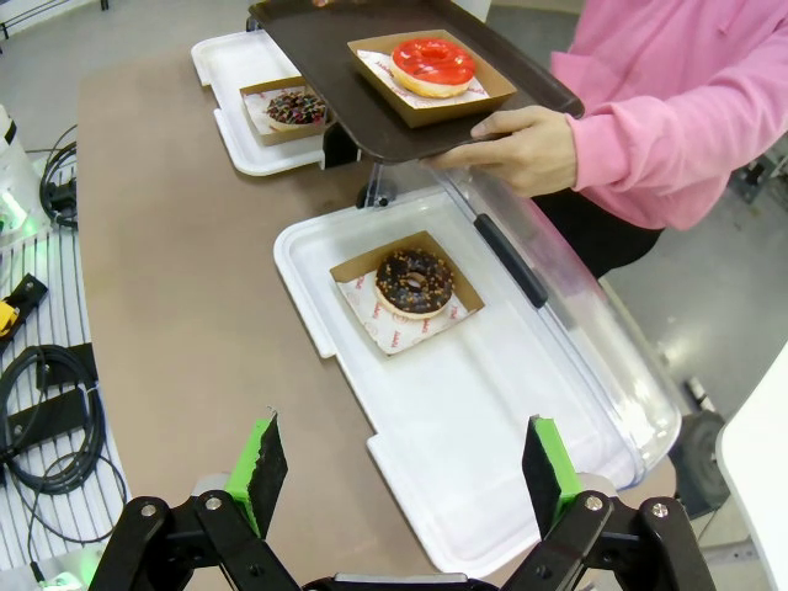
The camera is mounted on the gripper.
Would a ruler show the chocolate donut at pixel 414,282 as wider than 4.9 centimeters? Reply YES or NO. YES
Quick one: the red glazed donut at pixel 434,68 or the chocolate donut at pixel 414,282, which is farther out from the camera? chocolate donut
